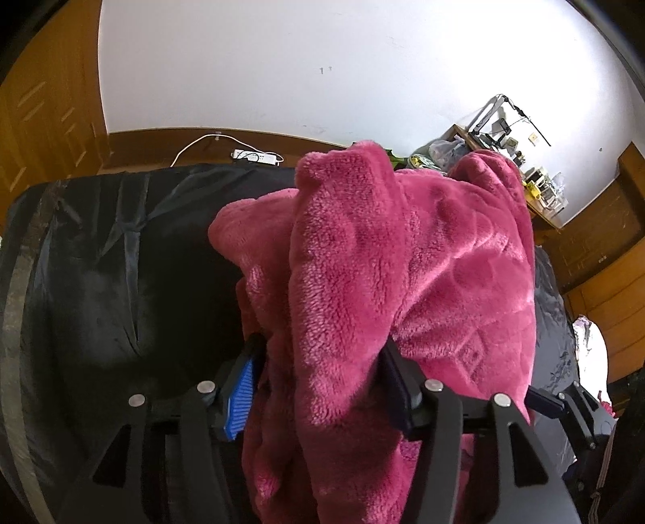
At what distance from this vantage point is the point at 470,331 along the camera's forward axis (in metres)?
0.11

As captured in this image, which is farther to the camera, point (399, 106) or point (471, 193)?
point (399, 106)

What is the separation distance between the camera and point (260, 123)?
109.0cm

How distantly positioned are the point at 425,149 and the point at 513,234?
1610mm

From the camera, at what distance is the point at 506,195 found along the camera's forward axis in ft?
0.48

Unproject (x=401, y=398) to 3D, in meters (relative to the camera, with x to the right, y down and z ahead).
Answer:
(0.026, 0.043, 0.071)

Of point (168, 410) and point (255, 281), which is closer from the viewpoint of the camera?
point (168, 410)

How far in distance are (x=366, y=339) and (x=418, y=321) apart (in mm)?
38

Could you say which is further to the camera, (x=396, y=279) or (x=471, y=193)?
(x=471, y=193)

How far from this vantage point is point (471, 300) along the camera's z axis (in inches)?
4.47

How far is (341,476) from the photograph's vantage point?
0.248 ft

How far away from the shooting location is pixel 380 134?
1290 millimetres

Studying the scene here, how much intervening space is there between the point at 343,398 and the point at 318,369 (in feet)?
0.05

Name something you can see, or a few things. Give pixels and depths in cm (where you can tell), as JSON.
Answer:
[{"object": "black bed cover", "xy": [100, 282]}, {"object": "white power strip", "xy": [255, 156], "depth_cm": 118.3}, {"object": "thick magenta fleece garment", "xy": [403, 262], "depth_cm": 9.5}]

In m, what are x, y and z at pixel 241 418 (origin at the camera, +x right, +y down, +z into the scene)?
(-0.030, 0.055, 0.077)

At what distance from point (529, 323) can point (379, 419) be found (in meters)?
0.13

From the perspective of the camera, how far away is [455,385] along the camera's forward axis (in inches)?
4.12

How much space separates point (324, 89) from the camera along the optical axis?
38.75 inches
